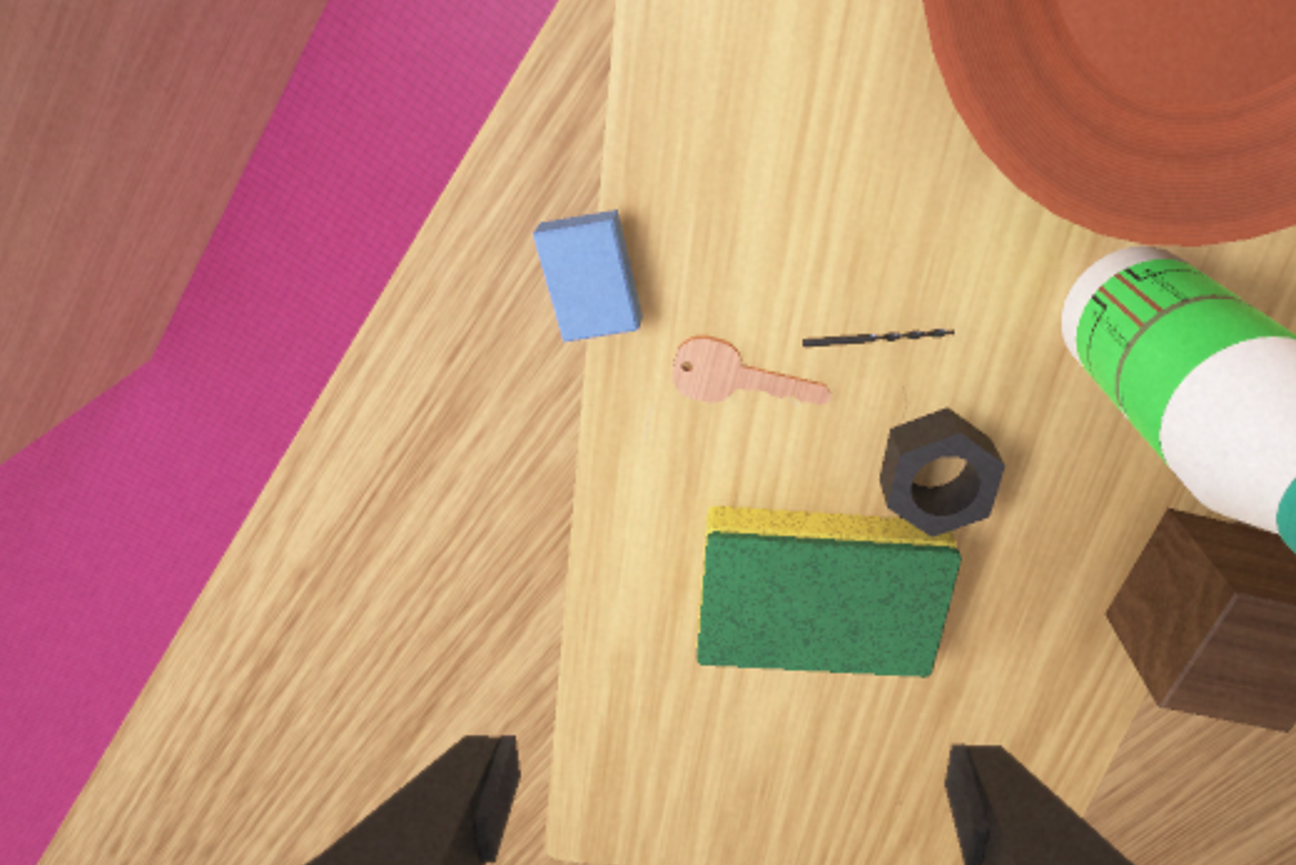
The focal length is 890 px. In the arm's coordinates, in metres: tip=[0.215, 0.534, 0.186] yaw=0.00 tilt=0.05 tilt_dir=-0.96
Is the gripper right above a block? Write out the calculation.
Block: at (589, 275)
Where the gripper would land: (729, 325)
Gap right in the picture ~ -0.045 m
Gap up in the picture ~ 0.022 m
Picture right, in the arm's axes = (cos(yaw), sin(yaw)) = (cos(0.00), sin(0.00)) = (1.000, 0.000)
Picture up, in the arm's axes = (-sin(yaw), cos(yaw)) = (0.000, 1.000)
Move = gap right * picture right + gap up * picture up = -0.045 * (1.000, 0.000) + 0.022 * (0.000, 1.000) = (-0.045, 0.022) m
New position = tip + move = (0.215, 0.534) + (-0.045, 0.022) = (0.170, 0.556) m
Distance to move = sqrt((-0.045)**2 + 0.022**2) = 0.050 m
Lined up (within 0.02 m)? 0.050 >= 0.02, so no
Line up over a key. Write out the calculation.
Key: at (731, 375)
Where the gripper would land: (729, 325)
Gap right in the picture ~ 0.001 m
Gap up in the picture ~ -0.017 m
Picture right, in the arm's axes = (cos(yaw), sin(yaw)) = (cos(0.00), sin(0.00)) = (1.000, 0.000)
Picture up, in the arm's axes = (-sin(yaw), cos(yaw)) = (0.000, 1.000)
Move = gap right * picture right + gap up * picture up = 0.001 * (1.000, 0.000) + (-0.017) * (0.000, 1.000) = (0.001, -0.017) m
New position = tip + move = (0.215, 0.534) + (0.001, -0.017) = (0.216, 0.517) m
Distance to move = sqrt(0.001**2 + (-0.017)**2) = 0.017 m
Lined up already (within 0.02 m)? 0.017 < 0.02, so yes
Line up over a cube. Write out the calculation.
Cube: at (1232, 621)
Where the gripper would land: (729, 325)
Gap right in the picture ~ 0.175 m
Gap up in the picture ~ -0.084 m
Picture right, in the arm's axes = (cos(yaw), sin(yaw)) = (cos(0.00), sin(0.00)) = (1.000, 0.000)
Picture up, in the arm's axes = (-sin(yaw), cos(yaw)) = (0.000, 1.000)
Move = gap right * picture right + gap up * picture up = 0.175 * (1.000, 0.000) + (-0.084) * (0.000, 1.000) = (0.175, -0.084) m
New position = tip + move = (0.215, 0.534) + (0.175, -0.084) = (0.390, 0.450) m
Distance to move = sqrt(0.175**2 + (-0.084)**2) = 0.194 m
Lined up already (within 0.02 m)? 0.194 >= 0.02, so no
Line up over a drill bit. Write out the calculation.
Drill bit: at (873, 337)
Where the gripper would land: (729, 325)
Gap right in the picture ~ 0.050 m
Gap up in the picture ~ -0.002 m
Picture right, in the arm's axes = (cos(yaw), sin(yaw)) = (cos(0.00), sin(0.00)) = (1.000, 0.000)
Picture up, in the arm's axes = (-sin(yaw), cos(yaw)) = (0.000, 1.000)
Move = gap right * picture right + gap up * picture up = 0.050 * (1.000, 0.000) + (-0.002) * (0.000, 1.000) = (0.050, -0.002) m
New position = tip + move = (0.215, 0.534) + (0.050, -0.002) = (0.265, 0.532) m
Distance to move = sqrt(0.050**2 + (-0.002)**2) = 0.050 m
Lined up already (within 0.02 m)? 0.050 >= 0.02, so no
